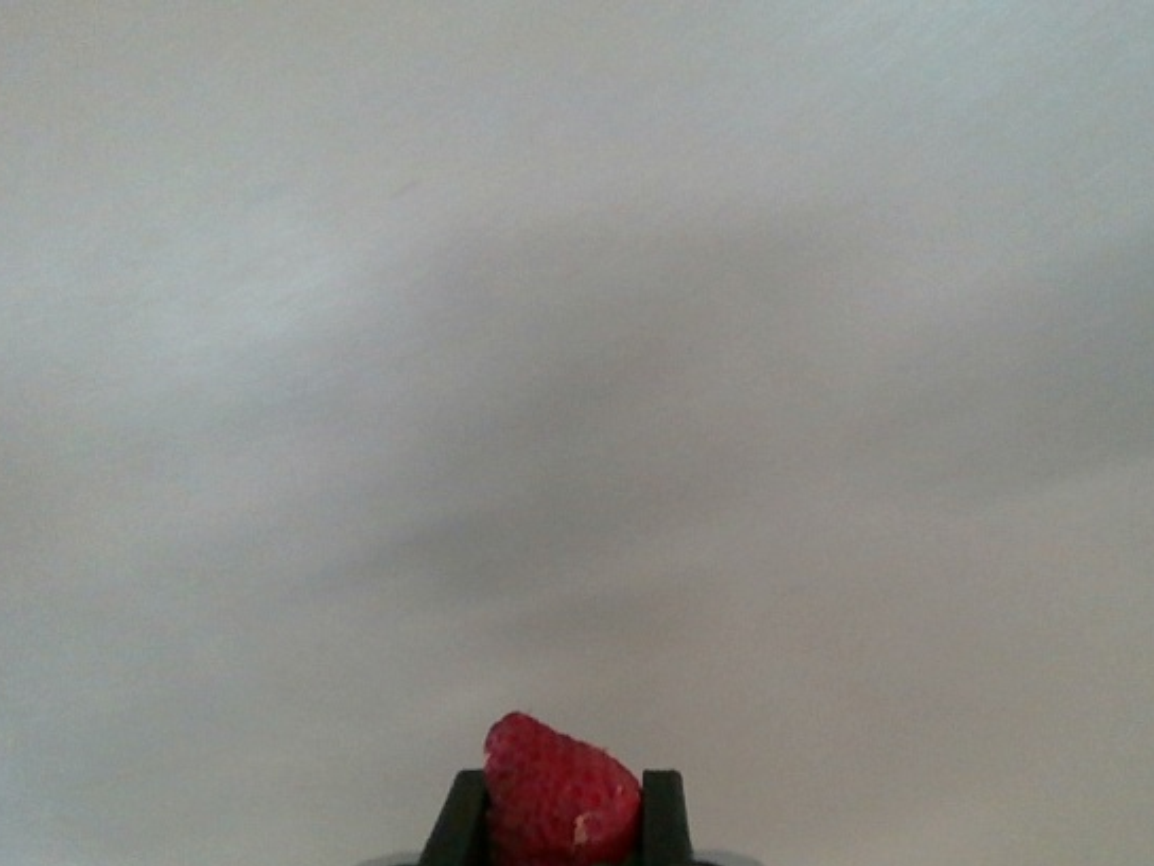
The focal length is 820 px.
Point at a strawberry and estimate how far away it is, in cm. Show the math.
Pixel: (563, 818)
Opposite edges: (488, 823), (639, 823)
Span in the image = 639 - 488 = 151 px
Physical span ≈ 2.6 cm
Distance from the camera = focal length × physical span / span in the image = 820 × 2.6 / 151 = 14.1 cm
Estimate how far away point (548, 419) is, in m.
0.28
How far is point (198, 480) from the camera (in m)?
0.31
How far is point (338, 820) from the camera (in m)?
0.38
